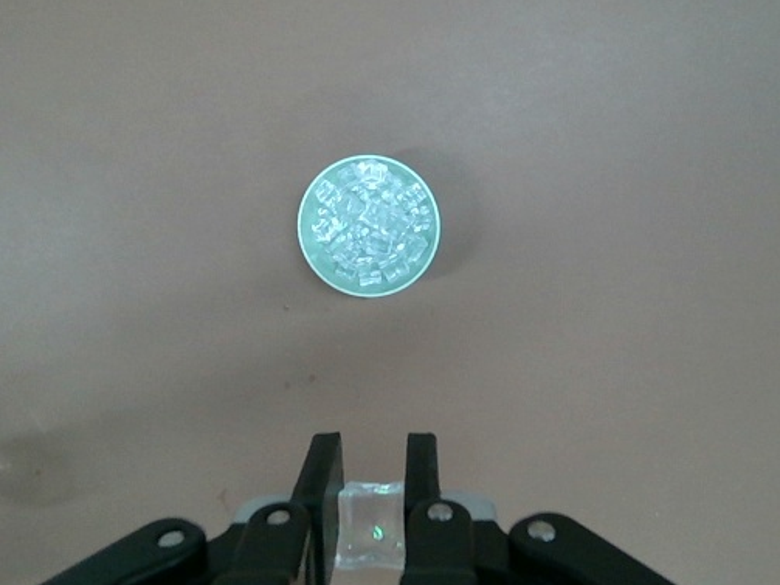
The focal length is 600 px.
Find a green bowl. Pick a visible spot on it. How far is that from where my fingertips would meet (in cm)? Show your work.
Where the fingertips would meet: at (373, 466), depth ≈ 16.4 cm
Green bowl: at (332, 267), depth ≈ 58.3 cm
Ahead = object depth - fingertip depth = 58.3 - 16.4 = 41.9 cm
Right of the fingertips ≈ -6.7 cm
Down from the fingertips ≈ -4.0 cm
Total distance = √(ahead² + right² + down²) = √(41.9² + (-6.7)² + (-4.0)²) = 42.6 cm
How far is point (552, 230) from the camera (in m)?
0.609
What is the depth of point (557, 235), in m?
0.610
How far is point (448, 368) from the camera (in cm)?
63.3
